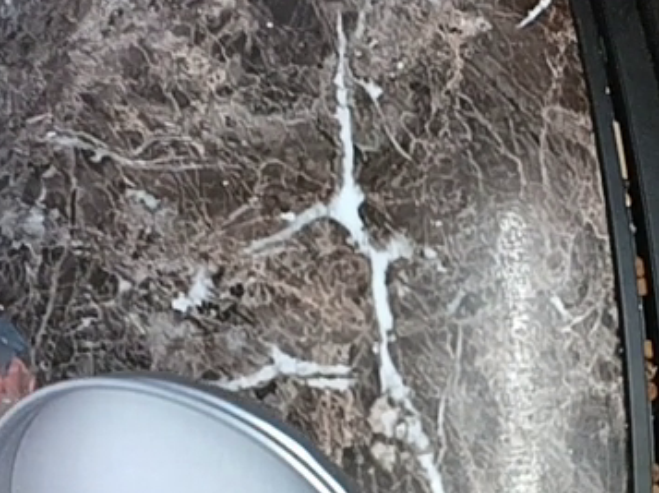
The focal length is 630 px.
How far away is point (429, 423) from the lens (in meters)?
0.23

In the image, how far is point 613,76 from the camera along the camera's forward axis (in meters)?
0.28

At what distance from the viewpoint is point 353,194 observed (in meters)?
0.26

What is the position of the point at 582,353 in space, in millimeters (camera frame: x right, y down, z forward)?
(100, 42, 234)

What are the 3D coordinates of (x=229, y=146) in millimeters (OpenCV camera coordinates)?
(-42, -42, 264)

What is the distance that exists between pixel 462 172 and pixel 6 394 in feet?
0.66

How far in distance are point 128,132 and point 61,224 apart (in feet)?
0.16

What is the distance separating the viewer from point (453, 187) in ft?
0.85

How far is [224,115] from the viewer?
269mm

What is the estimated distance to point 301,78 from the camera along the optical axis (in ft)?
0.91

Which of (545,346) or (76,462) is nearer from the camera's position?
(76,462)

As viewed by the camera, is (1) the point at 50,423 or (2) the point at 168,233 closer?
(1) the point at 50,423

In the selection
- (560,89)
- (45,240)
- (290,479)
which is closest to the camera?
(290,479)

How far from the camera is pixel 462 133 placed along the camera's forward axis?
0.27m

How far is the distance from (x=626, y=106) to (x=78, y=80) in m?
0.26

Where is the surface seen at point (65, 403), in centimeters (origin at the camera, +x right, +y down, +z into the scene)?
(-4.5, 2.6, 10.0)

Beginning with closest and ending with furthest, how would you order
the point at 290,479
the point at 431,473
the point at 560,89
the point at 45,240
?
the point at 290,479 → the point at 431,473 → the point at 45,240 → the point at 560,89

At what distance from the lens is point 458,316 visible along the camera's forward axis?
239 mm

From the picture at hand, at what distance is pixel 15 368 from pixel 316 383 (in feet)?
0.38

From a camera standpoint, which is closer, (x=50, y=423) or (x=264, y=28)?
(x=50, y=423)

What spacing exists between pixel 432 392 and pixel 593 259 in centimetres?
8.9

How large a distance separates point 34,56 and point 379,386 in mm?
226

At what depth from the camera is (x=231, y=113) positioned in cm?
27.0
